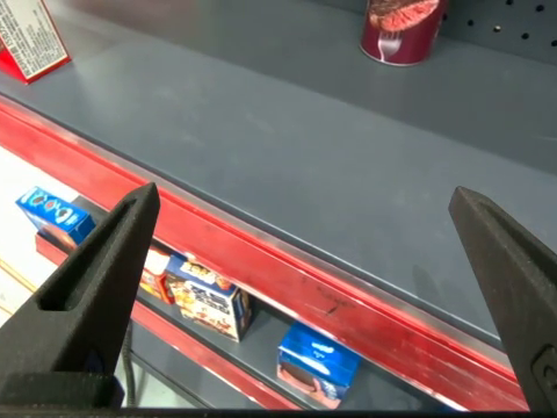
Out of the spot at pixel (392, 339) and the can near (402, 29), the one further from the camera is the can near (402, 29).
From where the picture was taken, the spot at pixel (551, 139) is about 12.9 in away.
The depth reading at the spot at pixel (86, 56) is 14.7 in.
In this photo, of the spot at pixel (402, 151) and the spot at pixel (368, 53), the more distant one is the spot at pixel (368, 53).
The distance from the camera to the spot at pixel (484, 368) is 8.9 in.
